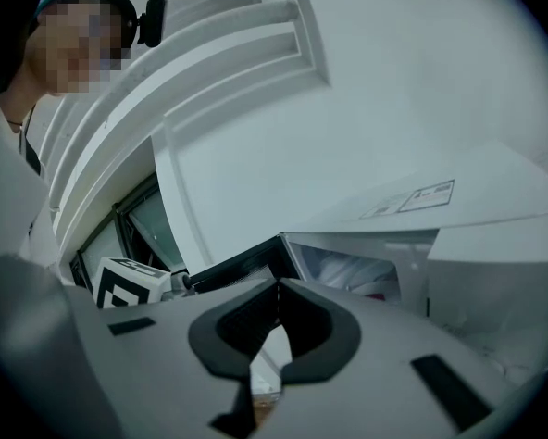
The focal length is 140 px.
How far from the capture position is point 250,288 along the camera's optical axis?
9.2 cm

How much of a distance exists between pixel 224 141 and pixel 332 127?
1.701 ft

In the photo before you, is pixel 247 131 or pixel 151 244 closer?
pixel 247 131

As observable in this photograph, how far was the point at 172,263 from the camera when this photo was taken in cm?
105.8

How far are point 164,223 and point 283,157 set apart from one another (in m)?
1.050

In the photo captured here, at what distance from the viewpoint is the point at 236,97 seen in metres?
0.578

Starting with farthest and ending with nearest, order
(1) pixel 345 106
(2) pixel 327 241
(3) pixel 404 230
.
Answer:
(1) pixel 345 106 > (2) pixel 327 241 > (3) pixel 404 230

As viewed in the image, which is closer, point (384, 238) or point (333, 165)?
point (384, 238)

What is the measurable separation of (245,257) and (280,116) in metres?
0.633

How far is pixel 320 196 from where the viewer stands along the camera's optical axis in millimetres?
557

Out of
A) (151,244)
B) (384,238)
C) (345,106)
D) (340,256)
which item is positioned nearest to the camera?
(384,238)

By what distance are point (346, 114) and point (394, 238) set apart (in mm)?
761

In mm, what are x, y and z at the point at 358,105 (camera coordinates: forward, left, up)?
(514, -435, 580)

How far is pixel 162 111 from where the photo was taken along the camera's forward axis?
599 mm

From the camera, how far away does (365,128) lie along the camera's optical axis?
20.65 inches

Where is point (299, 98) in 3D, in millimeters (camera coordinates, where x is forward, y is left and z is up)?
(560, -127, 613)

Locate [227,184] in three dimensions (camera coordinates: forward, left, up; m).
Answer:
(0.576, 0.202, 0.148)

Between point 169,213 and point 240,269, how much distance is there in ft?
1.492

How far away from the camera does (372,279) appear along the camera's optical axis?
0.282 m

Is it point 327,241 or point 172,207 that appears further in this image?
point 172,207

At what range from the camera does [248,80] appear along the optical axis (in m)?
0.575

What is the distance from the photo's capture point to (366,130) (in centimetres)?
52.5

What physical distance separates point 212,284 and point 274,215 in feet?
1.126
